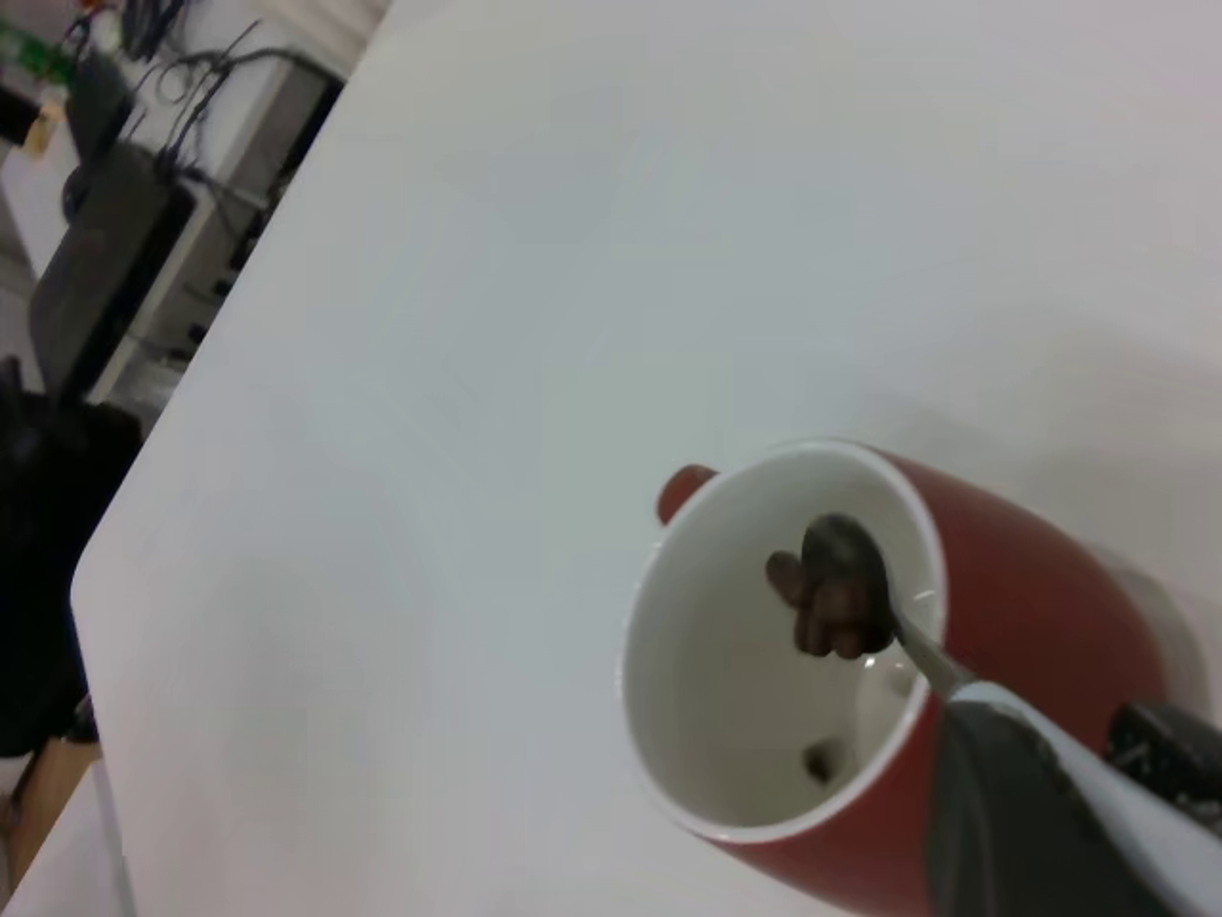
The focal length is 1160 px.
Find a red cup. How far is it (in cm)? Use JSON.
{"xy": [728, 707], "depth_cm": 24.5}
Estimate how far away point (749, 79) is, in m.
0.438
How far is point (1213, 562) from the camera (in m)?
0.252
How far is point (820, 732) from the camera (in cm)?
25.4
